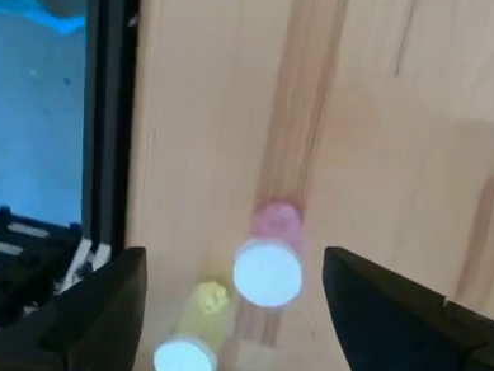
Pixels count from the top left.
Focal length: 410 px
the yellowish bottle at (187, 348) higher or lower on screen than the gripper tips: Lower.
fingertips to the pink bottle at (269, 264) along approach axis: 35 mm.
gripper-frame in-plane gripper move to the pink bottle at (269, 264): 13 mm right / 22 mm down.
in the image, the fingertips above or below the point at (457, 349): Above.
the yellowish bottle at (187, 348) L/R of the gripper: Left.
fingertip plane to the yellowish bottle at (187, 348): 39 mm.
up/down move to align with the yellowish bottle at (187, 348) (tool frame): 64 mm down.
